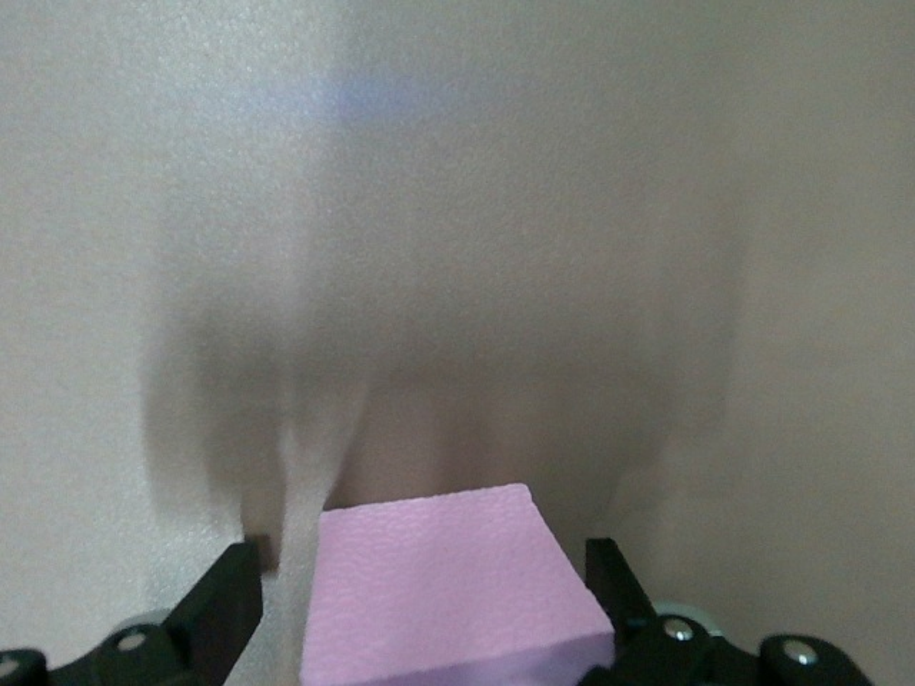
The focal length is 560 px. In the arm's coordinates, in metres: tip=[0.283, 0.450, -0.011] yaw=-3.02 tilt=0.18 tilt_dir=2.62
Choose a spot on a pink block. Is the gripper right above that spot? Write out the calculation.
Pink block: pixel (443, 589)
Where the gripper would land: (424, 546)
Offset right in the picture: about 0.000 m
Offset up in the picture: about 0.020 m, after correcting for the viewing angle (in raw pixels, the point is below the landing spot)
Picture right, in the arm's axes = (cos(yaw), sin(yaw)) = (cos(-3.02), sin(-3.02)) = (-0.993, -0.121)
Picture up, in the arm's axes = (-sin(yaw), cos(yaw)) = (0.121, -0.993)
Move = offset right * picture right + offset up * picture up = 0.000 * (-0.993, -0.121) + 0.020 * (0.121, -0.993) = (0.002, -0.020) m
Goal = tip + move = (0.283, 0.450) + (0.002, -0.020) = (0.285, 0.430) m
Length of the move = sqrt(0.002^2 + (-0.020)^2) = 0.02010 m
Lined up (within 0.02 m)? 0.02010 >= 0.02, so no
